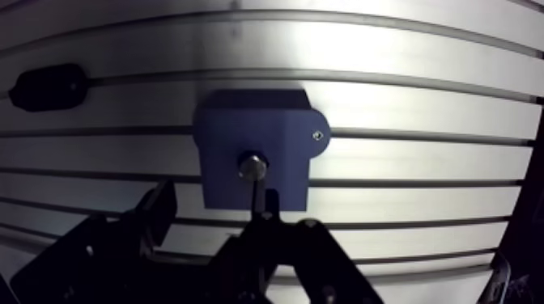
Query: Along the viewing direction, how far away is pixel (430, 202) in cm?
Result: 29.1 cm
Query: What's the distance between pixel (430, 202) and pixel (39, 215) in cm?
Result: 48.2 cm
Query: As seen in the photo, which lies farther from the camera: pixel (460, 107) or pixel (39, 215)?
Result: pixel (39, 215)
Query: Give me the direct distance from pixel (490, 95) to pixel (27, 156). (in cm)
Result: 52.4 cm
Query: Please identify which of pixel (490, 95) and pixel (414, 242) is nearest the camera.
Result: pixel (490, 95)
Query: What's the z-distance of pixel (27, 156) from the camera in cm?
Result: 29.6 cm
